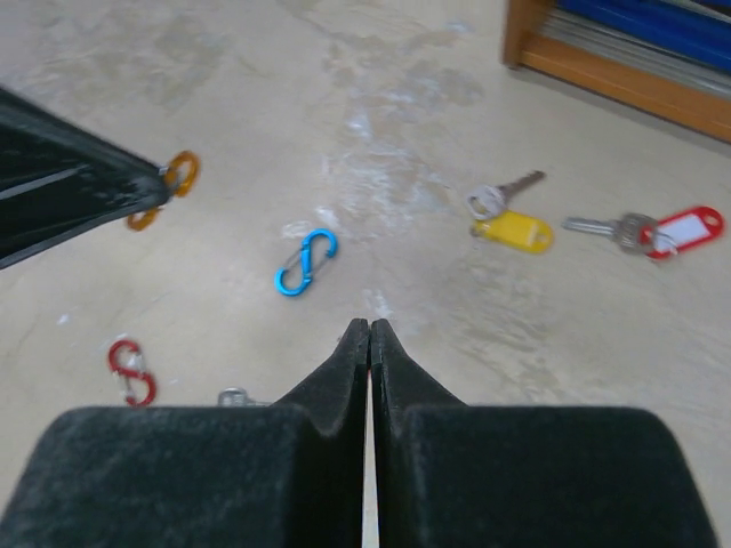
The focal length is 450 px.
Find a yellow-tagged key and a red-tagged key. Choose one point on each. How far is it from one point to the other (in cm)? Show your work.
Yellow-tagged key: pixel (519, 231), depth ≈ 27.9 cm
Red-tagged key: pixel (693, 227), depth ≈ 26.0 cm
Offset in the image plane ≈ 9.7 cm
Depth offset = 27.9 − 26.0 = 1.9 cm
Total distance = √(offset in the image plane² + depth offset²) = √(9.7² + 1.9²) = 9.9 cm
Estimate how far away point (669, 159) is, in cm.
27.4
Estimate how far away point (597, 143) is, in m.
0.285
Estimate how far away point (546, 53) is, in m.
0.278
